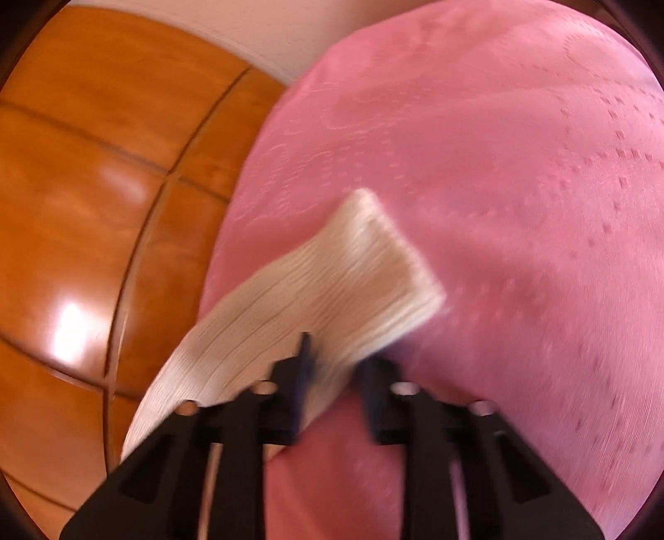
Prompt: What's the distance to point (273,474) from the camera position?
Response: Point (273,474) sits about 12.1 centimeters away.

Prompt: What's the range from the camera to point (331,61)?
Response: I'd say 28.0 centimeters.

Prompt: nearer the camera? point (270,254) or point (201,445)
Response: Point (201,445), by the look of it.

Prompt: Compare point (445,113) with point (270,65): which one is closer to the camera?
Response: Point (445,113) is in front.

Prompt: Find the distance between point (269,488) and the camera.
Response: 11.9 centimeters or so.

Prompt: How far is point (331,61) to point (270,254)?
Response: Looks like 31.8 centimeters.

